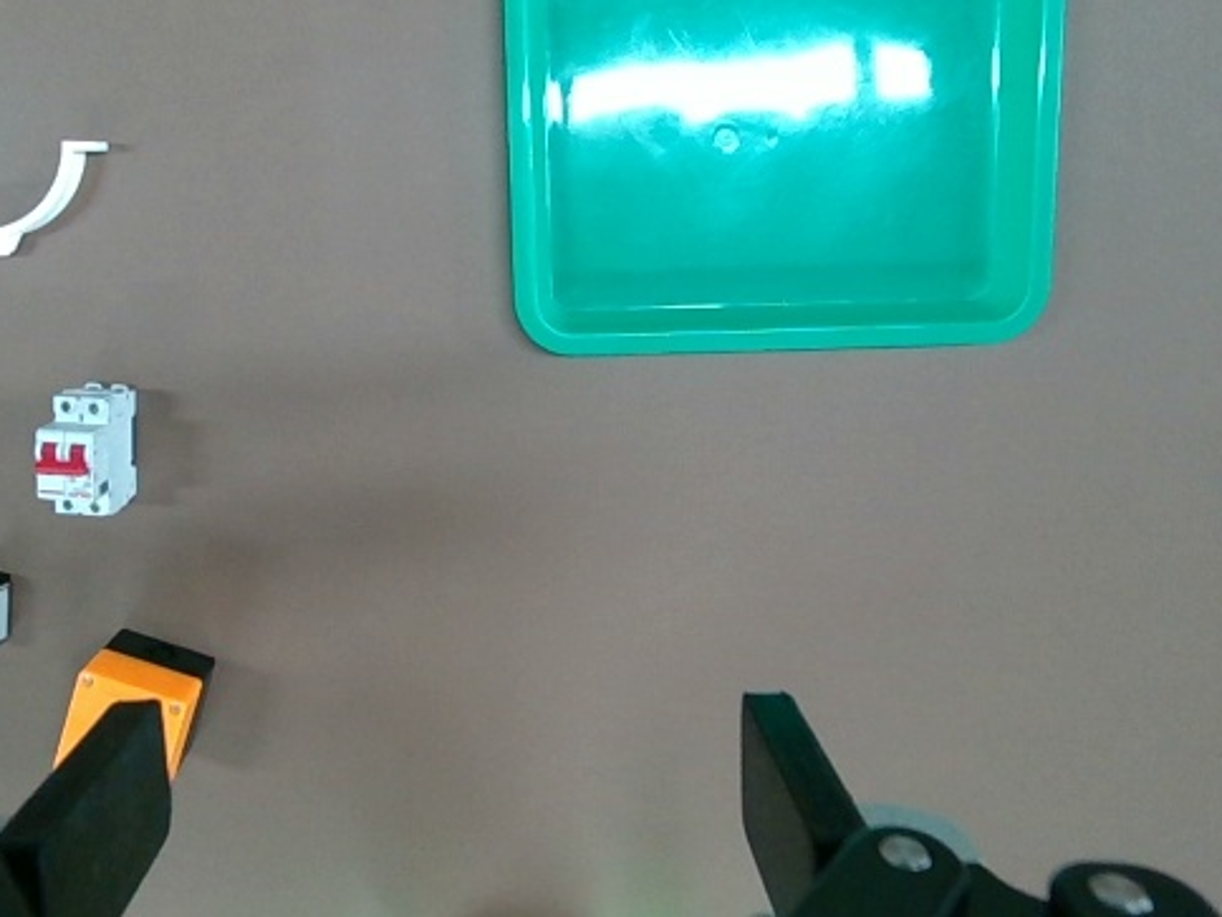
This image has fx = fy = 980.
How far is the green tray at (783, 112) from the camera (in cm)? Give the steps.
Real size ≈ 33.3 cm
Edge pixels: (511, 136), (1056, 119)
Apparent size = √((1056 − 511)² + (136 − 119)²) = 545 px
Distance from the camera = focal length × real size ÷ apparent size = 980 × 33.3 ÷ 545 = 59.9 cm
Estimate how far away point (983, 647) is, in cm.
66.8
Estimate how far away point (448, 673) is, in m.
0.680
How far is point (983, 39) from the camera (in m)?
0.606
